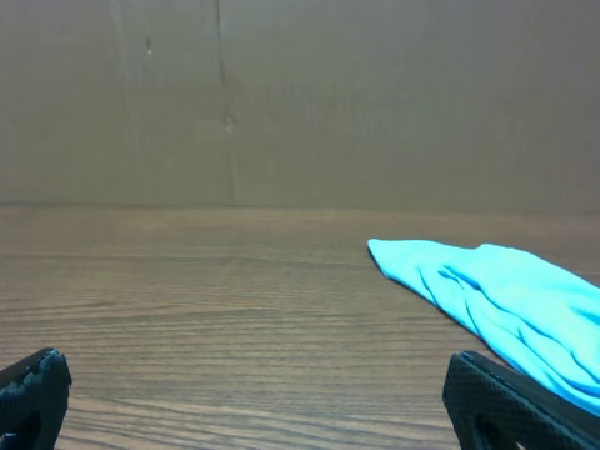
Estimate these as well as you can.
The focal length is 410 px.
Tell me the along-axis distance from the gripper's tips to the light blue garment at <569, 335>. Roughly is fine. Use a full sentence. The approach-axis offset between the TCP and the light blue garment at <569, 335> is 19 cm.
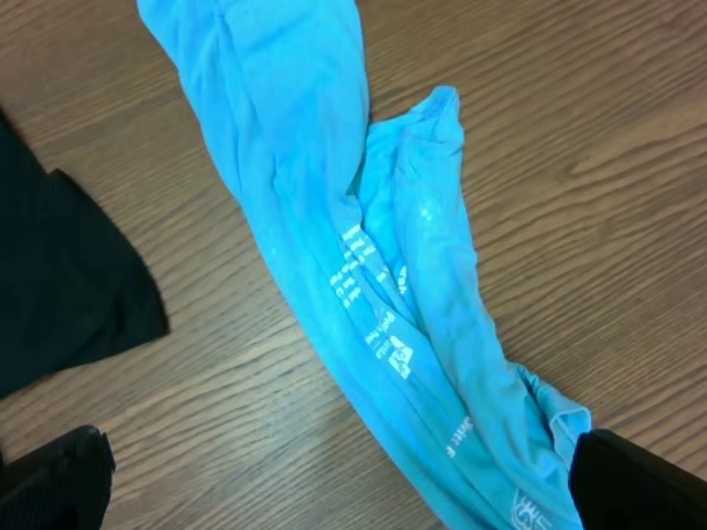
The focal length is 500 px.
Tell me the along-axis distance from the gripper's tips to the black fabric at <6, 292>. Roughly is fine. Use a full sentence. The approach-axis offset between the TCP and the black fabric at <6, 292> is 25 cm.
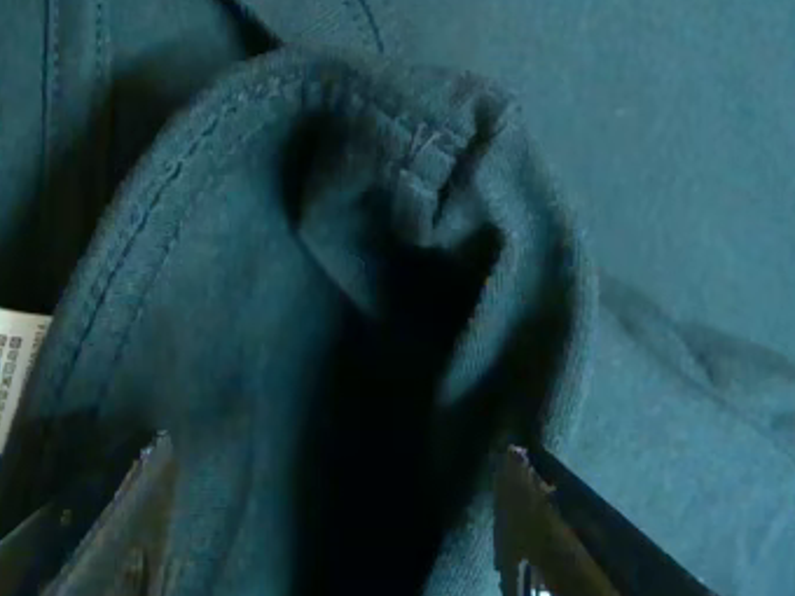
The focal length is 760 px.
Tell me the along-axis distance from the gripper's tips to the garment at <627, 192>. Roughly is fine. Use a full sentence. The approach-axis offset between the TCP and the garment at <627, 192> is 10 cm.
